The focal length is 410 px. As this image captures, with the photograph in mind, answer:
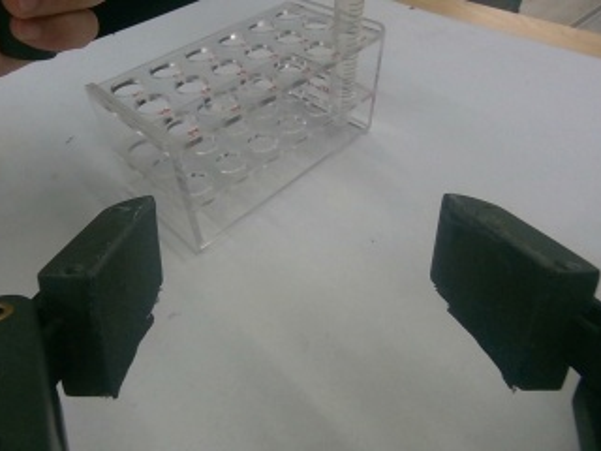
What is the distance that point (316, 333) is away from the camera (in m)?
0.193

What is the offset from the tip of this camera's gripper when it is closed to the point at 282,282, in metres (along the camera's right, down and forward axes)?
(-0.009, 0.023, 0.098)

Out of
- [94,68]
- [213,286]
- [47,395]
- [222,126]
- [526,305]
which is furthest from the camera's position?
[94,68]

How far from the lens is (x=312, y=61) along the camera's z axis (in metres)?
0.225

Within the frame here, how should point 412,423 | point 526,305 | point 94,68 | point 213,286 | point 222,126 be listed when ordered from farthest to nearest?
point 94,68
point 213,286
point 222,126
point 412,423
point 526,305

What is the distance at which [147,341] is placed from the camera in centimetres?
18.9

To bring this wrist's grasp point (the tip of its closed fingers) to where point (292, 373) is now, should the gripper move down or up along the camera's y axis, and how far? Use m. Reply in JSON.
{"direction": "down", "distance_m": 0.058}

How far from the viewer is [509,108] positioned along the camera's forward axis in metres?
0.313

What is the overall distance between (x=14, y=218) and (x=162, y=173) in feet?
0.396

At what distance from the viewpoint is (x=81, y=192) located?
0.256 meters

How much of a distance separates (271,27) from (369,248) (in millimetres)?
152

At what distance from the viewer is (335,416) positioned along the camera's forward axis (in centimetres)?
16.8

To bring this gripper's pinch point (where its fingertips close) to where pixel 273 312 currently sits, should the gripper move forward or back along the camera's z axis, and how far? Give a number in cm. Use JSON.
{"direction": "forward", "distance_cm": 8.7}

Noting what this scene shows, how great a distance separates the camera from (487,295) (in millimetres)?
88

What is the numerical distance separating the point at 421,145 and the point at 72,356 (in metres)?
0.259

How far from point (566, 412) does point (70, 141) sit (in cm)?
33.3

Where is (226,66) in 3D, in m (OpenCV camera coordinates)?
(-0.042, -0.090, 0.229)

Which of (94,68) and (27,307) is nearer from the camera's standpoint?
(27,307)

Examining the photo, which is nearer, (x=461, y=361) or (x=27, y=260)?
(x=461, y=361)

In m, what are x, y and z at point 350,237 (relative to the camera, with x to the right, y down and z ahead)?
(0.027, 0.007, 0.231)

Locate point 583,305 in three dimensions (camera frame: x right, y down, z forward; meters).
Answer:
(0.050, 0.014, 0.076)

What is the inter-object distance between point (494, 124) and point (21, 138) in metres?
0.351

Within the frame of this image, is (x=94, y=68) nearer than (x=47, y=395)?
No

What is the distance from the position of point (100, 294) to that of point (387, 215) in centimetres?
19.4

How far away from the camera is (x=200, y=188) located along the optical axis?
206 millimetres

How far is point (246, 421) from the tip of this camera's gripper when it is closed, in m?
0.094

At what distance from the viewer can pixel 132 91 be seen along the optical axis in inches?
8.31
